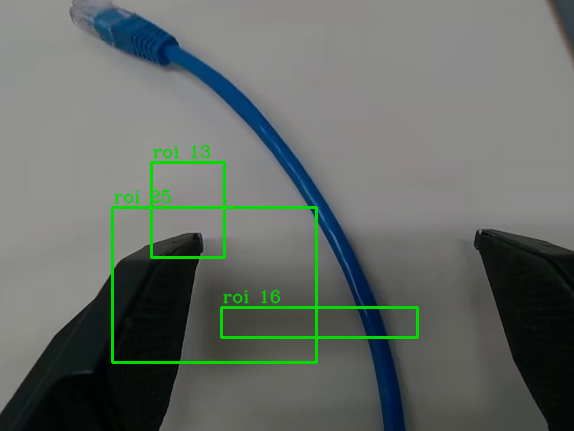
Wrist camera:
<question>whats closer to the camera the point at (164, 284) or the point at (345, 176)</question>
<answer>The point at (164, 284) is closer to the camera.</answer>
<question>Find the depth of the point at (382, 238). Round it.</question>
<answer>10 cm.</answer>
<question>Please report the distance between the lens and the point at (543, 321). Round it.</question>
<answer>The depth is 7 cm.</answer>
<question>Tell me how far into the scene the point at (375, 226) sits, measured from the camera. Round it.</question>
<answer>It's about 11 cm away.</answer>
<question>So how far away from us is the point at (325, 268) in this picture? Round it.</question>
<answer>About 10 cm from the camera.</answer>
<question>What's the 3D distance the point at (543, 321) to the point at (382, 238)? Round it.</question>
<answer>About 4 cm apart.</answer>
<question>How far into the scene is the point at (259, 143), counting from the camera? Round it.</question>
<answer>Looks like 11 cm.</answer>
